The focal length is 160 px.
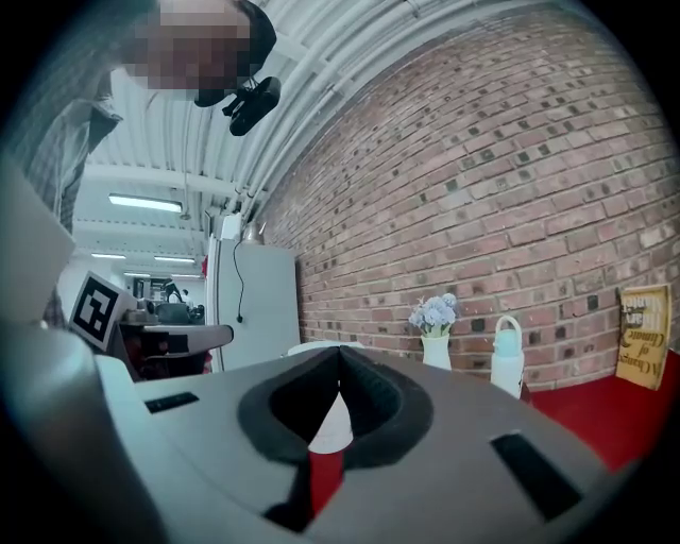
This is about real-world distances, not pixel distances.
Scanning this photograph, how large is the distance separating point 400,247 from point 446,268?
0.636 ft

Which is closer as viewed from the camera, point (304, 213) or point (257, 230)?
point (257, 230)

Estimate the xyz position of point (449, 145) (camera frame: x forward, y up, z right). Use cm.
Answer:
(43.6, 46.8, 41.2)

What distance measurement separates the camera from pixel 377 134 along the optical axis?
68.1 cm

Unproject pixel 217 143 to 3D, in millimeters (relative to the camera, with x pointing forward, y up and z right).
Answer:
(1258, 1425, -1378)

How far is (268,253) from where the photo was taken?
959 millimetres

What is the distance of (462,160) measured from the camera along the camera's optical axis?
412 mm

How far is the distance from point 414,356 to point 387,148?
91.4 cm

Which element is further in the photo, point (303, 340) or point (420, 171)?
point (303, 340)

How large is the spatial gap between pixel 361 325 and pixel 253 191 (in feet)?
6.33

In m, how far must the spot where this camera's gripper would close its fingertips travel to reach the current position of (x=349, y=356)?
0.02

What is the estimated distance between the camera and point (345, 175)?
84.7 cm

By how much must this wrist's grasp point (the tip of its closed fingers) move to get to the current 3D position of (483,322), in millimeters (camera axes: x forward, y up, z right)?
(265, -104, 439)

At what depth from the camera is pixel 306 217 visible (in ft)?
3.73

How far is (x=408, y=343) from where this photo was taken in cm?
54.8

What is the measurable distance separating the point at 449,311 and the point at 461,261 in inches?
7.15

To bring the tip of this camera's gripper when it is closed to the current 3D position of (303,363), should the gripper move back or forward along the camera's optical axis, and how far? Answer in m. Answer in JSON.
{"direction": "back", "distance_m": 0.028}

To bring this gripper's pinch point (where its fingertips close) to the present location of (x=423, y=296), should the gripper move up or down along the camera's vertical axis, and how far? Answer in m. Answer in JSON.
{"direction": "down", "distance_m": 0.042}

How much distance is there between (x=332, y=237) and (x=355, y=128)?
0.72m

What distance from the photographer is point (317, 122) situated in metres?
1.07

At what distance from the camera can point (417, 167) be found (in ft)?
1.78

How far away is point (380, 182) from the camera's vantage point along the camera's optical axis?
671 millimetres

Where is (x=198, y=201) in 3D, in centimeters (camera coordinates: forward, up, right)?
(207.4, 117.1, -240.1)

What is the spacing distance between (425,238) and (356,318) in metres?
0.47

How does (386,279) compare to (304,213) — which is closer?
(386,279)

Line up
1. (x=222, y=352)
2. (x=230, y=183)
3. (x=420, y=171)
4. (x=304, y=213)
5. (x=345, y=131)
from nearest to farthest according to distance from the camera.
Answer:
1. (x=420, y=171)
2. (x=222, y=352)
3. (x=345, y=131)
4. (x=304, y=213)
5. (x=230, y=183)

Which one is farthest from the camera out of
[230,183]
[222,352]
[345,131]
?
[230,183]
